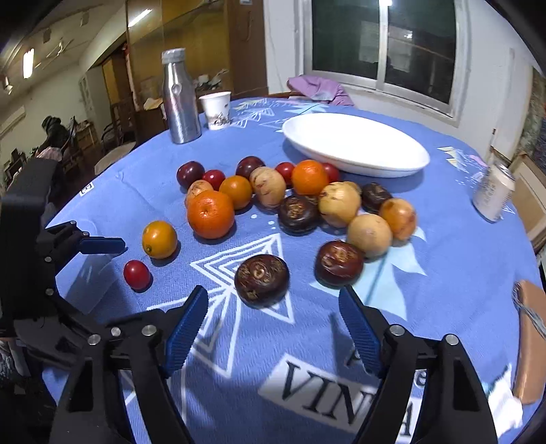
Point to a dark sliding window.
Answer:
(382, 44)

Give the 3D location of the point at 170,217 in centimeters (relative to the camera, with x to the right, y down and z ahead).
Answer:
(-12.7, -1.9, 23.4)

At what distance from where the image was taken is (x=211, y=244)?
8.03 inches

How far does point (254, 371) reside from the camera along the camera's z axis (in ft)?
0.395

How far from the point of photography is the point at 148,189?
0.281 m

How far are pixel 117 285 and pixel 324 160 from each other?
282mm

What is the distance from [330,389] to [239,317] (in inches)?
3.43

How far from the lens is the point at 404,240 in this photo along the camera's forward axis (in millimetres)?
195

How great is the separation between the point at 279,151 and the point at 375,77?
1364 millimetres

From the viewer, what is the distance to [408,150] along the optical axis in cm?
31.5

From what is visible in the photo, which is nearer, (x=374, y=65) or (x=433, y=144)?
(x=433, y=144)

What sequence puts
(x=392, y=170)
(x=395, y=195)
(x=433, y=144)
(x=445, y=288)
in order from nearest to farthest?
(x=445, y=288) < (x=392, y=170) < (x=395, y=195) < (x=433, y=144)

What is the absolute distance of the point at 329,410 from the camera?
9.7cm

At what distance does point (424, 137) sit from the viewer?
41.5 centimetres

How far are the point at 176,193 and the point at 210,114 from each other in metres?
0.254

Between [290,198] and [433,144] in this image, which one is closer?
[290,198]

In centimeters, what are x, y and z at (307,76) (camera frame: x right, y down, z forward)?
(19.6, -92.4, 98.3)

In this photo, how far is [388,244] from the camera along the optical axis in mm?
173
